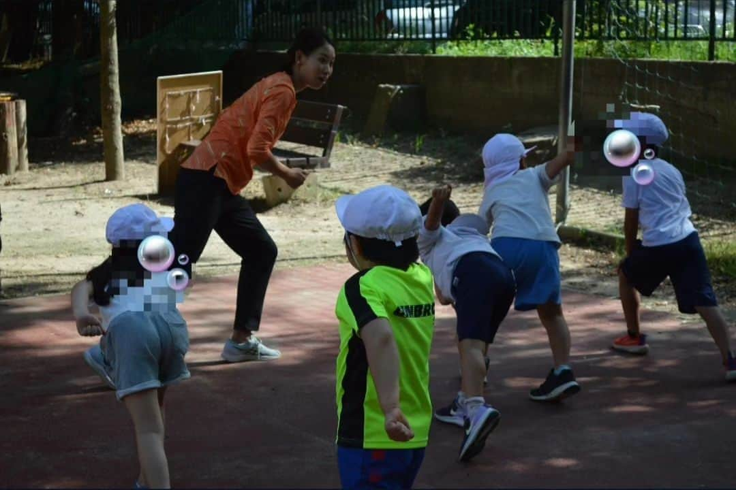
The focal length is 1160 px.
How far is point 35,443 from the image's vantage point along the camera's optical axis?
526 centimetres

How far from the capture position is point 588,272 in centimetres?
916

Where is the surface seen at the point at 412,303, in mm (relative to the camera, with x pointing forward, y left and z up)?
(3660, -141, -184)

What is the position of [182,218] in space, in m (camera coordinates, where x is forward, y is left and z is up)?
(6.21, 0.99, 0.14)

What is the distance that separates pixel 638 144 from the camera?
585 cm

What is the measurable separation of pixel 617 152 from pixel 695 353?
182 cm

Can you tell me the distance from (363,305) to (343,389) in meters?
0.32

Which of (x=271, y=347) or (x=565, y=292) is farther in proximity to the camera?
(x=565, y=292)

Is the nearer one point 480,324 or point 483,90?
point 480,324

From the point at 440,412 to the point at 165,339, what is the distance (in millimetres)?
1934

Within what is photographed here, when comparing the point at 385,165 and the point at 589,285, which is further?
the point at 385,165

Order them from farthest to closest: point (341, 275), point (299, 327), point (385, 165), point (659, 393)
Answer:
point (385, 165)
point (341, 275)
point (299, 327)
point (659, 393)

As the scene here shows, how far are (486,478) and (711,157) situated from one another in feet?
26.2

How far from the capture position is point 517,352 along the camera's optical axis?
22.6 feet

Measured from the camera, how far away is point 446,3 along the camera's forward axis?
16.5 m

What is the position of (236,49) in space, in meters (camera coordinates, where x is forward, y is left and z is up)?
(19.44, 2.20, 3.28)

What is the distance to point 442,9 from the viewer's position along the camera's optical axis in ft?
54.8

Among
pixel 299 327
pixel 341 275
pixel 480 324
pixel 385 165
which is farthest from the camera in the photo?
pixel 385 165

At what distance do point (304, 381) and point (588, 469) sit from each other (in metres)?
1.89

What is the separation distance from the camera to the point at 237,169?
6.32m

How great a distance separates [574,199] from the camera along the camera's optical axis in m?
11.7

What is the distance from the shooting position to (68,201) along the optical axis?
484 inches

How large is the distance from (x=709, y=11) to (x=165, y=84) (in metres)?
5.92
